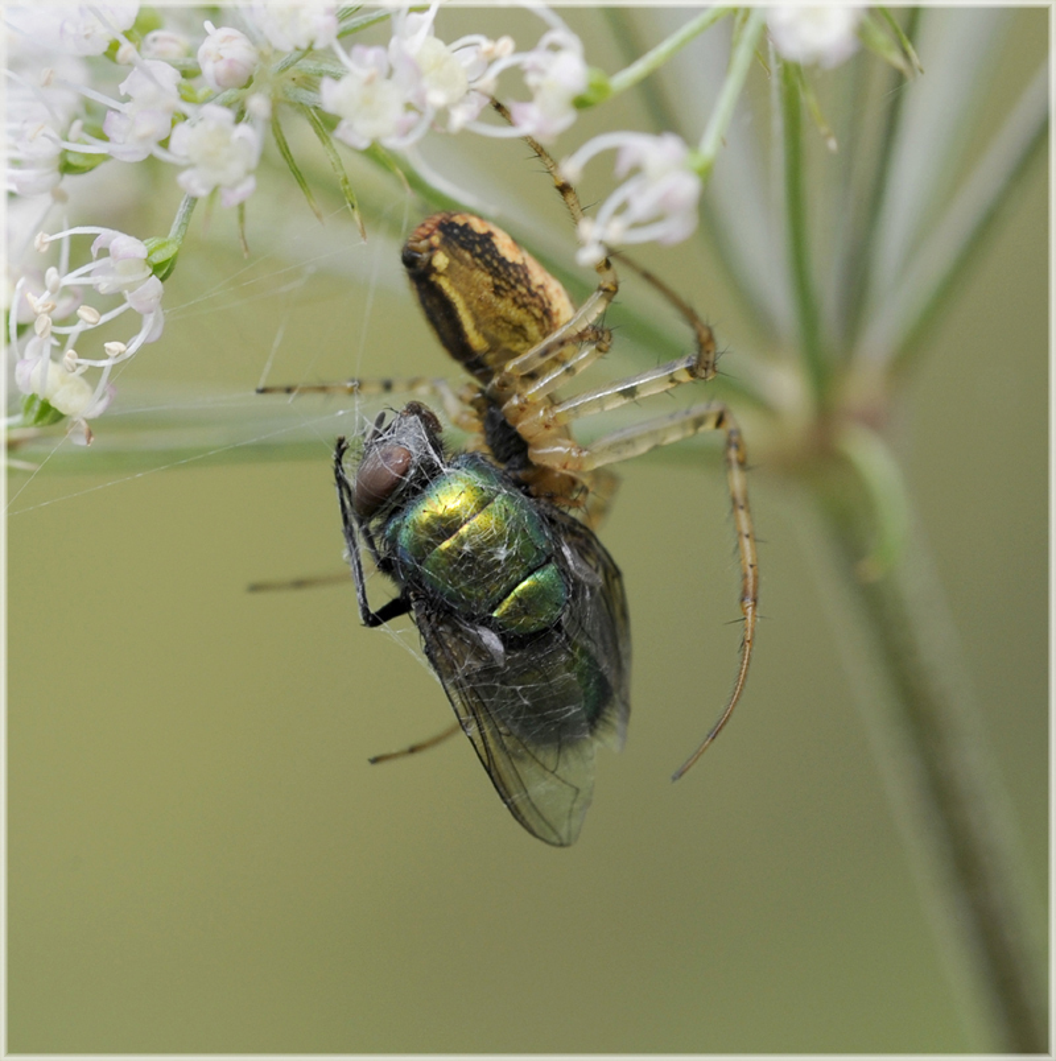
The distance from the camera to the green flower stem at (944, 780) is 4.6 cm.
